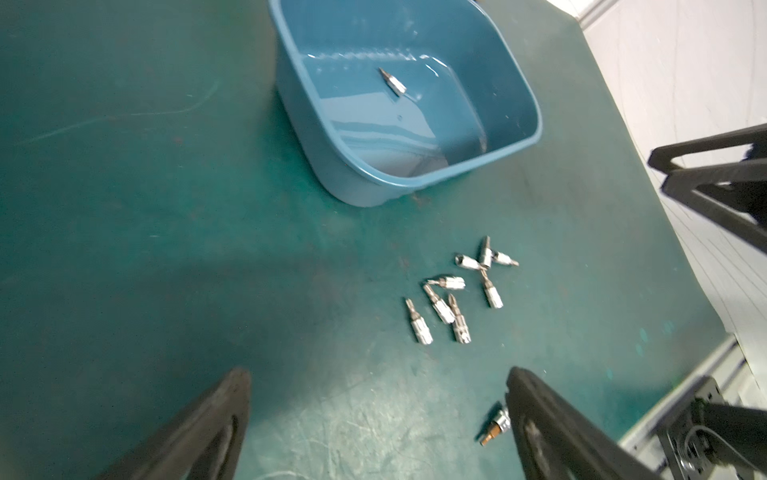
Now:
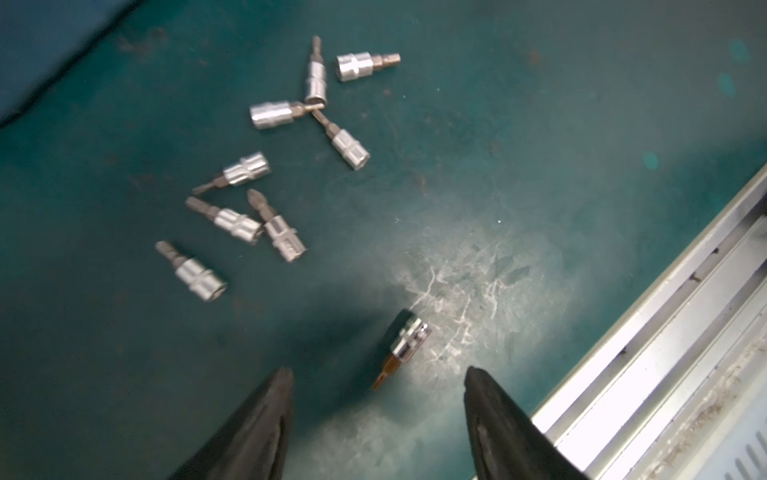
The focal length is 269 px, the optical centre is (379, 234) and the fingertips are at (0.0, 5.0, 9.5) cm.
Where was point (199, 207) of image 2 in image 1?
[429, 292]
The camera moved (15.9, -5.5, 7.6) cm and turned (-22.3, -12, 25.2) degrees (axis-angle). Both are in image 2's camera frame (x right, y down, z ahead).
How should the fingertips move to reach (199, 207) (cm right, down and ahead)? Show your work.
Match in image 1: (429, 292)
Lens distortion: small
With the camera's turn undone = (429, 292) rotated by (22.3, 12, -25.2) degrees = (488, 147)
Shift in x = 488 − 199 = 289 px
Pixels from centre = 488 − 379 = 109 px
Depth = (focal length × move right − pixels from centre × move ahead) / shift = (269 × 15.9 − 109 × 7.6) / 289 = (4277.1 − 828.4) / 289 = 3448.7 / 289 = 11.9 cm
Right of the camera = (x − centre x) × depth / focal length = (199 − 379) × 11.9 / 269 = -8.0 cm
Down from the camera = (y − centre y) × depth / focal length = (207 − 234) × 11.9 / 269 = -1.2 cm
Offset = (right, down, depth) − fingertips = (-8.0, -1.2, 11.9) − (0.0, 5.0, 9.5) = (-8.0, -6.2, 2.4) cm
If I closed now, would that point be between the fingertips? no
